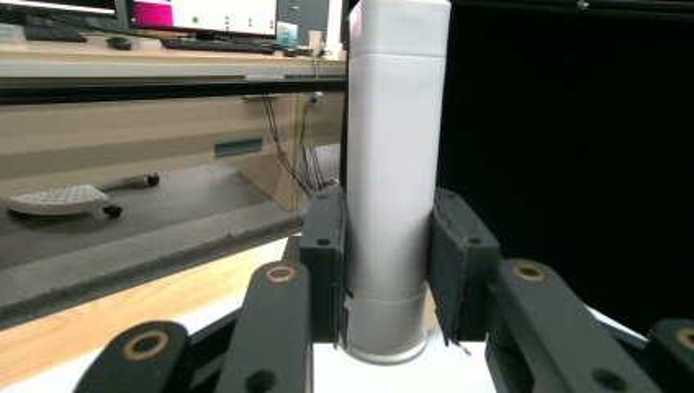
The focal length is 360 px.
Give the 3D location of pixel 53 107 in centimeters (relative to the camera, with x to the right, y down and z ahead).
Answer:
(-88.1, -26.8, 105.3)

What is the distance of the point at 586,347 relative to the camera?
0.051 metres

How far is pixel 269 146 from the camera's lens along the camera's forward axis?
1.596 metres

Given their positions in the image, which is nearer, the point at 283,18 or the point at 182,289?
the point at 182,289

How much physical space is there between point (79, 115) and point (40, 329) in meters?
0.994

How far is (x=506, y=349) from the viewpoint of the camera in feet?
0.225

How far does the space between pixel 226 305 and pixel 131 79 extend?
100.9cm

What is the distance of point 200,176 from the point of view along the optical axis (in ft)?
6.731

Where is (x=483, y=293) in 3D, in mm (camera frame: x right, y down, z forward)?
(29, 20, 74)

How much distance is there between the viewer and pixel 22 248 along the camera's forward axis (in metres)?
1.347

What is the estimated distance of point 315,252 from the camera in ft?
0.245

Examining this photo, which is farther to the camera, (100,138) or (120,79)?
(100,138)

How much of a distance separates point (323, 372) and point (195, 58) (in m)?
1.194

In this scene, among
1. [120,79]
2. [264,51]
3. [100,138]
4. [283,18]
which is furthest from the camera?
[283,18]

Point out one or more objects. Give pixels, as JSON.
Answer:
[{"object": "white bottle", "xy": [395, 172]}]

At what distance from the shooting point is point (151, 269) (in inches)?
52.40

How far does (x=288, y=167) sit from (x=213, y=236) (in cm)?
46.3

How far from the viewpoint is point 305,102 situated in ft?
5.248
